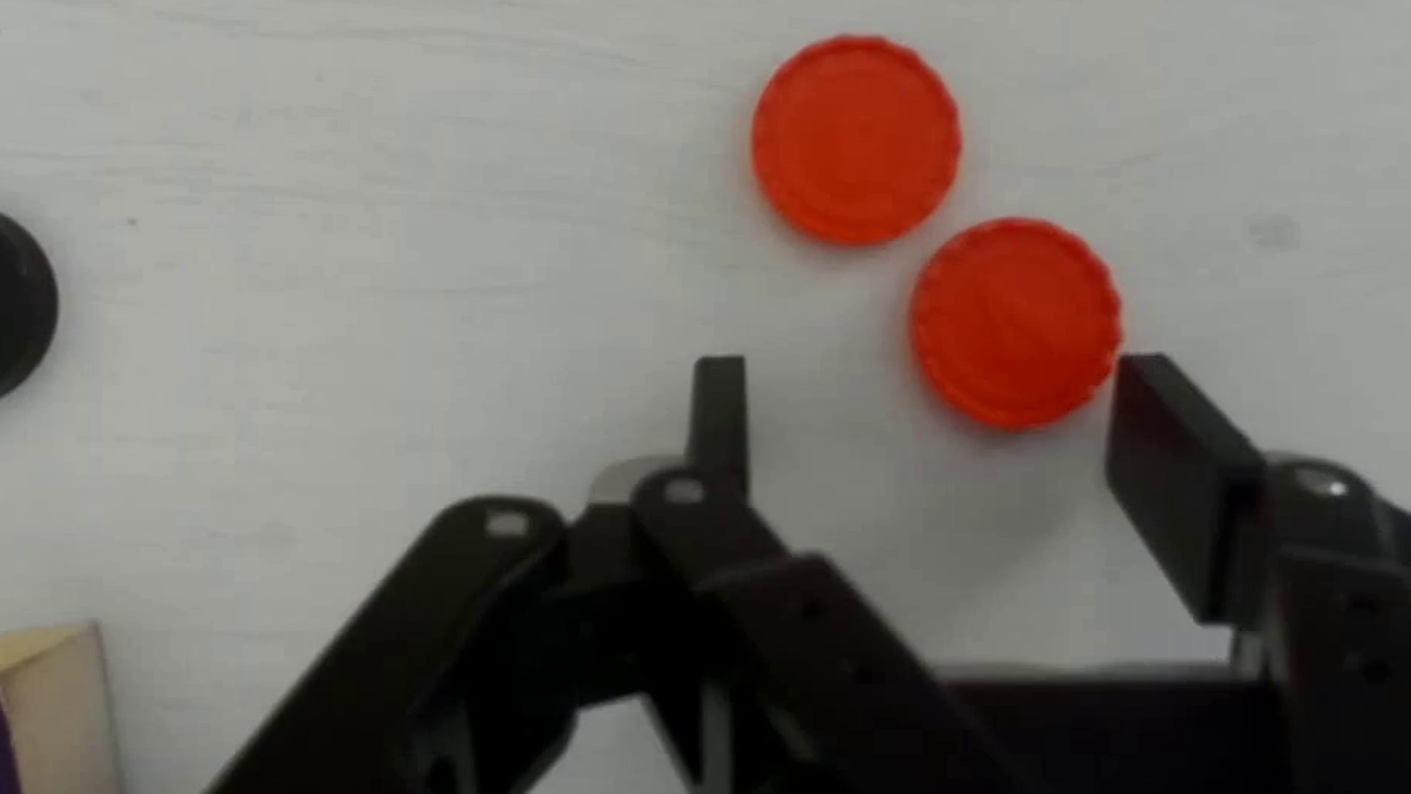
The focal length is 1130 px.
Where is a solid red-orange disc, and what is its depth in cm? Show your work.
Position in the image: (1015, 303)
Edge pixels: (946, 401), (1085, 243)
Size in the image = √((1085 - 946)² + (401 - 243)²) = 210 px
True size ≈ 3.2 cm
Depth = focal length × true size / size in the image = 1130 × 3.2 / 210 = 17.2 cm
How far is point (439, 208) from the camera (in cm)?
17.0
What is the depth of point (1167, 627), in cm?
17.3
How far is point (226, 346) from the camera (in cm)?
16.9
